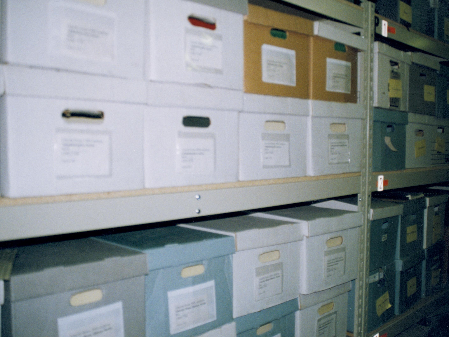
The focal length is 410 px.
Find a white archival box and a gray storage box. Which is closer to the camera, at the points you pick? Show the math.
White archival box: at (72, 23), depth ≈ 84.9 cm
Gray storage box: at (381, 295), depth ≈ 174.8 cm
Depths: 84.9 < 174.8
Closer: white archival box
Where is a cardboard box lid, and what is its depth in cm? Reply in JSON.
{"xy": [71, 267], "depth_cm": 88.1}
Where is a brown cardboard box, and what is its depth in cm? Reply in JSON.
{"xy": [269, 36], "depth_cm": 121.4}
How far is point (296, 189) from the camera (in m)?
1.288
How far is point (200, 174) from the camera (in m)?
1.053
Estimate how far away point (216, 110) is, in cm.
108.9
